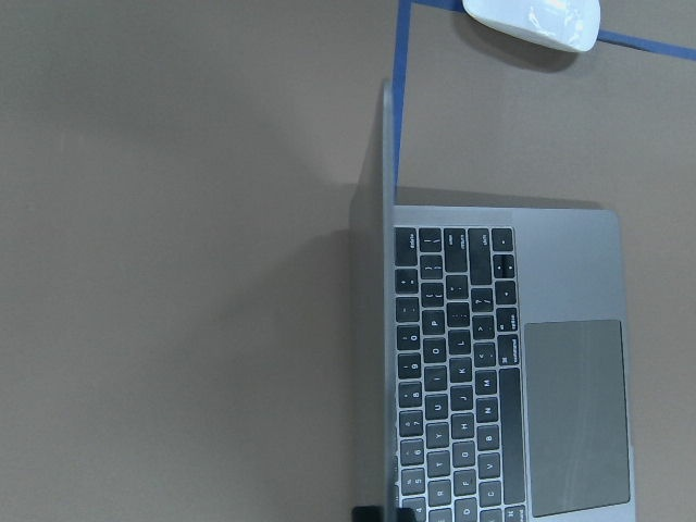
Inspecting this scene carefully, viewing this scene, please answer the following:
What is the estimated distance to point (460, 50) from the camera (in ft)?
1.285

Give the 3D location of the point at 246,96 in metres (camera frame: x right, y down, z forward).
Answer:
(-0.073, -0.119, 0.361)

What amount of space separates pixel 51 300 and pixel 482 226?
0.291 m

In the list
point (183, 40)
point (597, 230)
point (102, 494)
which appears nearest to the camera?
point (102, 494)

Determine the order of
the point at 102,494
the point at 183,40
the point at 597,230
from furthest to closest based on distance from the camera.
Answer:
the point at 597,230 → the point at 183,40 → the point at 102,494

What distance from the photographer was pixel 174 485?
32.9cm

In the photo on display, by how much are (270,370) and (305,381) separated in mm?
25

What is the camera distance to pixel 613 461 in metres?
0.357

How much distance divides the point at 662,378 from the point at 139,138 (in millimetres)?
430

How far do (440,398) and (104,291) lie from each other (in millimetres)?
232

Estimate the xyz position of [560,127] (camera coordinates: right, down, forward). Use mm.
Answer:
(169, -108, 400)

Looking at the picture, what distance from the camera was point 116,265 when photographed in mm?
336

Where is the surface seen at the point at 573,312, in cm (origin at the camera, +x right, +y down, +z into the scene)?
(16.2, 3.6, 36.3)

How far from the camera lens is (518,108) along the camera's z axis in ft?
1.297

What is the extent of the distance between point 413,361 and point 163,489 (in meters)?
0.183

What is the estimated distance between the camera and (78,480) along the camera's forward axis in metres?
0.321

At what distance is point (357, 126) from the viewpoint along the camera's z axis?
1.223ft

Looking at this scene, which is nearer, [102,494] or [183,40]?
[102,494]

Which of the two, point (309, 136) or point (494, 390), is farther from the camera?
point (309, 136)

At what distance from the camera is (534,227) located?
36.2 cm

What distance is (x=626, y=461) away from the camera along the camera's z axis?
0.361m

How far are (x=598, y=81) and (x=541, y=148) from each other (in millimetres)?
80

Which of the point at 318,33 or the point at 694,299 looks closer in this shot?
the point at 318,33
